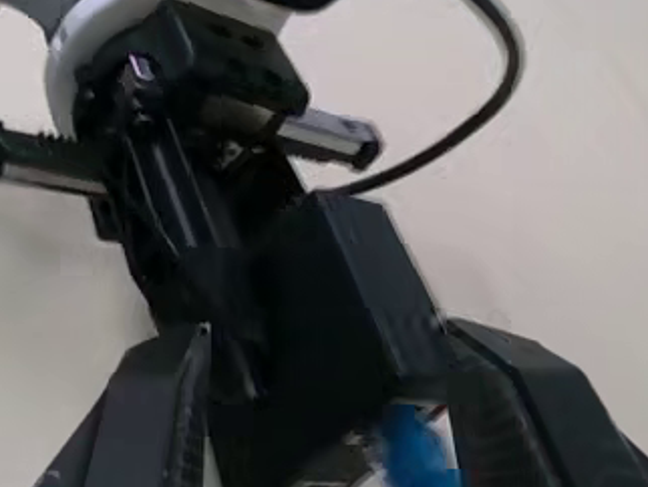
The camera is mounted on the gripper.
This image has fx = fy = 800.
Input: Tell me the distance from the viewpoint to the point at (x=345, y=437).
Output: 0.132 meters.
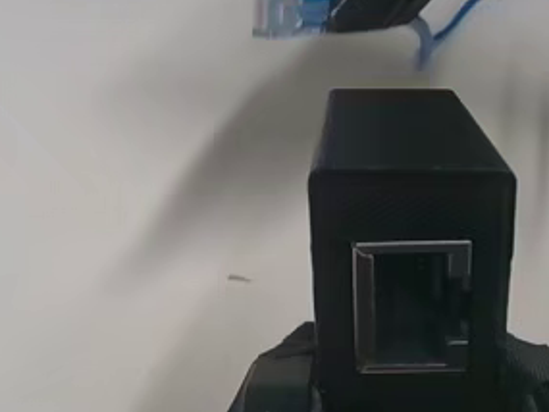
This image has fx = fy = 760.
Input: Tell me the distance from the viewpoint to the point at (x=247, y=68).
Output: 0.324 meters.
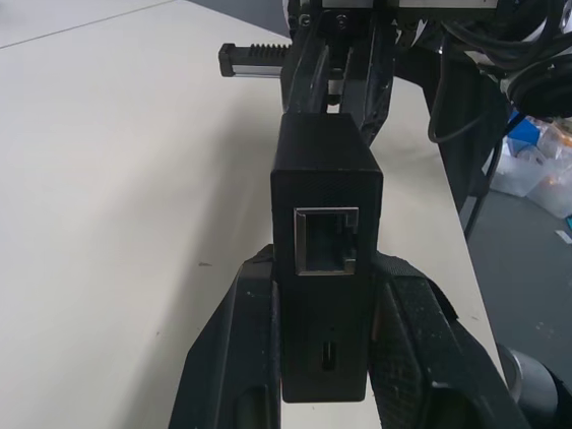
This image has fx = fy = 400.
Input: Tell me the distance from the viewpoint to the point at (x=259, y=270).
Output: 0.081 meters.
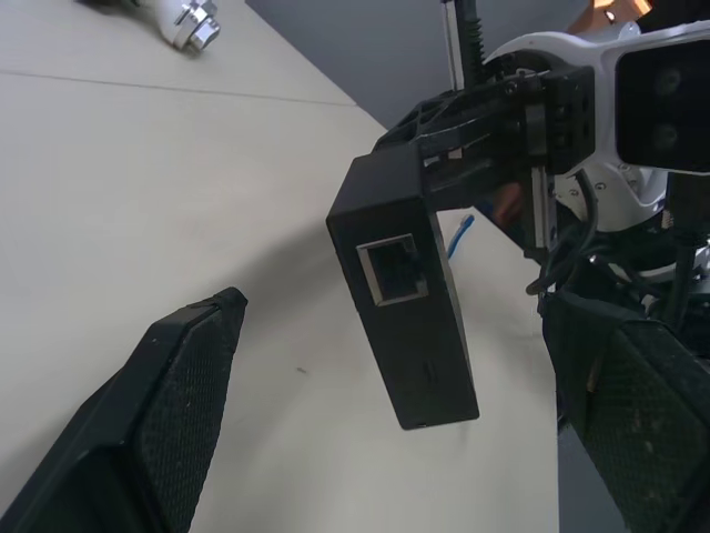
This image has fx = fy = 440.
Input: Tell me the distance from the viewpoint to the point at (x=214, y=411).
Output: 0.083 meters.
